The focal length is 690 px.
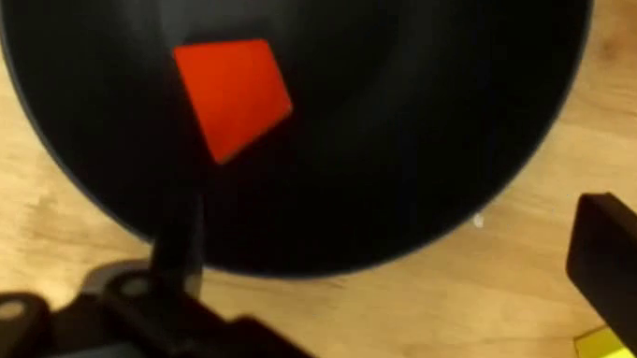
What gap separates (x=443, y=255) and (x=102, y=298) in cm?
20.7

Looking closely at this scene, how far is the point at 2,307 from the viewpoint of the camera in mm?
102

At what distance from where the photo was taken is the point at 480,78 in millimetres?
243

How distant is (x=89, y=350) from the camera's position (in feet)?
0.353

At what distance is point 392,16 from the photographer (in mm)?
262

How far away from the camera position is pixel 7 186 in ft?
0.865

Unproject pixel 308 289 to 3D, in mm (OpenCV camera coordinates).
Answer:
(-5, 47, 292)

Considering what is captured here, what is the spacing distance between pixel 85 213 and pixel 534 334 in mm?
201

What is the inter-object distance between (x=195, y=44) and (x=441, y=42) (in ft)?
0.301

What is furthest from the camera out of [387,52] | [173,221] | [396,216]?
[387,52]

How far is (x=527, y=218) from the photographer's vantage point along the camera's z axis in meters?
0.297

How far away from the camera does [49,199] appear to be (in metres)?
0.267

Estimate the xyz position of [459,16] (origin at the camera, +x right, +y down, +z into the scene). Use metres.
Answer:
(0.051, -0.059, 0.252)

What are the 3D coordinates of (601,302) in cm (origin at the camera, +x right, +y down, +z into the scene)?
(6.0, 2.6, 15.2)

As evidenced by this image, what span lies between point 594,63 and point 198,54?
0.158 meters

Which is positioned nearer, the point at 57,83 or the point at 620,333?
the point at 620,333

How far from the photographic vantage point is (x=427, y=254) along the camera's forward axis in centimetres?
29.6

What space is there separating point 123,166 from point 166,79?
0.048m

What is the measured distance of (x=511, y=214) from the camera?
0.971 feet

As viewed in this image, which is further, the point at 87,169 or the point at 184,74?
the point at 184,74

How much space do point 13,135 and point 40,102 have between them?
0.068m

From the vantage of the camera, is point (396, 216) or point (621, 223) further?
point (396, 216)

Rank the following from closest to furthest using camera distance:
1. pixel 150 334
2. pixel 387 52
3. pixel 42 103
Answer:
pixel 150 334
pixel 42 103
pixel 387 52
